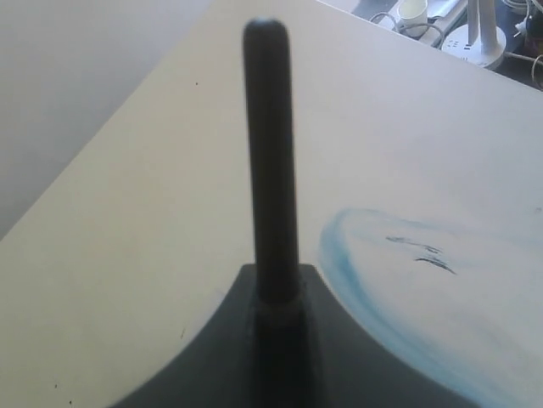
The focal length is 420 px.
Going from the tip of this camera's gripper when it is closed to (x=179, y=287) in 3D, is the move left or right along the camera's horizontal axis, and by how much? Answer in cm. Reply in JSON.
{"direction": "left", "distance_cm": 7.1}

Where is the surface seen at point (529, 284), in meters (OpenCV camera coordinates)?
(0.135, 0.051, 0.220)

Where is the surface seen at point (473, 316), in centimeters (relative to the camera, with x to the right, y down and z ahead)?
(10.9, 7.0, 22.6)

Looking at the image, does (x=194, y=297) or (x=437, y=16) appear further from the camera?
(x=437, y=16)

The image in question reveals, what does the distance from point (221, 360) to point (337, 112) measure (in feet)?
0.87

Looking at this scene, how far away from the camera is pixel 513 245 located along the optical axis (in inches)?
9.09

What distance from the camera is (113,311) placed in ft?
1.12

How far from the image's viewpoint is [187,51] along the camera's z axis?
436 mm

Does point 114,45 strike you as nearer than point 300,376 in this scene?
No

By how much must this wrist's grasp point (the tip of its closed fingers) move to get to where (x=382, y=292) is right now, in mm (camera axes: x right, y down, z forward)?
(66, 30, 132)

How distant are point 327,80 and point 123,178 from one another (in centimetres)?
21.2

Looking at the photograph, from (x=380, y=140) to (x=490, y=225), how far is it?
90mm

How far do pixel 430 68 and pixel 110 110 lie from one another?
0.40m

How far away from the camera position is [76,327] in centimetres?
35.2

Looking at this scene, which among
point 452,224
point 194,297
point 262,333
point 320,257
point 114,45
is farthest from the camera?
point 114,45

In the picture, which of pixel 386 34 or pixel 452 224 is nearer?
pixel 452 224

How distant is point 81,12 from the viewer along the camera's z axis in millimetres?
458

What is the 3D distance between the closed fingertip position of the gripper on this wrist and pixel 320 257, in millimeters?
162

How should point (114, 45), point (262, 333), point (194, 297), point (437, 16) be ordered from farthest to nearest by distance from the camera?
point (437, 16)
point (114, 45)
point (194, 297)
point (262, 333)

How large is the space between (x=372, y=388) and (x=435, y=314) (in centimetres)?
19.1

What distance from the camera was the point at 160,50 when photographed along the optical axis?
53.3cm

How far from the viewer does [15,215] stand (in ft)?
1.74

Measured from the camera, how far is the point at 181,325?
1.006ft

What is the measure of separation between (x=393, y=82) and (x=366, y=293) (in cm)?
15.3

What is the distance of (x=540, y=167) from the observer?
0.788 ft

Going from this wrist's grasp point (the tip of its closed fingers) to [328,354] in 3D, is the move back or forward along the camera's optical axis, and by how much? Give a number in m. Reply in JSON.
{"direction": "back", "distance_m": 0.044}

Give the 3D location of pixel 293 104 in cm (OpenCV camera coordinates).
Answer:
(1.9, -6.6, 34.2)
